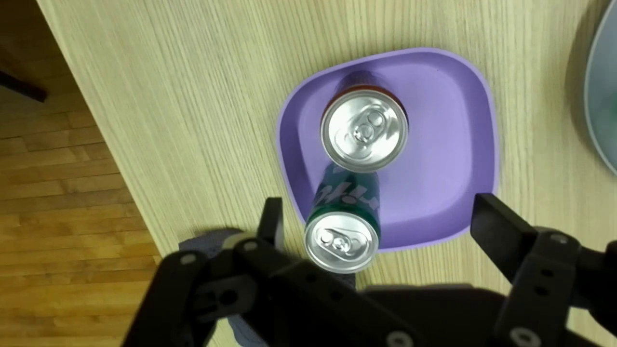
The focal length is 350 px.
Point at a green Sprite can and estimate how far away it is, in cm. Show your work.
Position in the image: (341, 232)
Edge pixels: (311, 212), (380, 228)
Size in the image = sqrt((380 - 311)^2 + (228 - 212)^2) = 71 px
True size ≈ 5.0 cm
Depth = focal length * true size / size in the image = 350 * 5.0 / 71 = 24.6 cm
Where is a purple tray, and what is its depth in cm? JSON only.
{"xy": [444, 169], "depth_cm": 33.2}
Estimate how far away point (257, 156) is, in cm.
35.2
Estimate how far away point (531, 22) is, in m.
0.279
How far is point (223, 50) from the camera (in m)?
0.318
